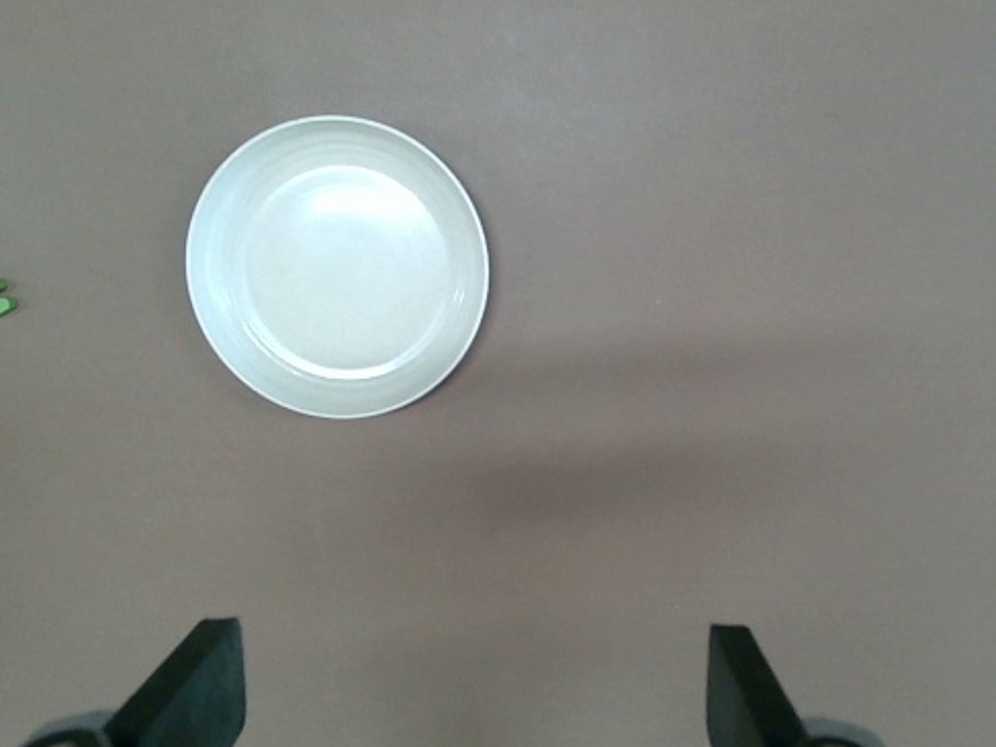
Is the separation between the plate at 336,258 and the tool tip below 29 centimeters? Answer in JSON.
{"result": false}
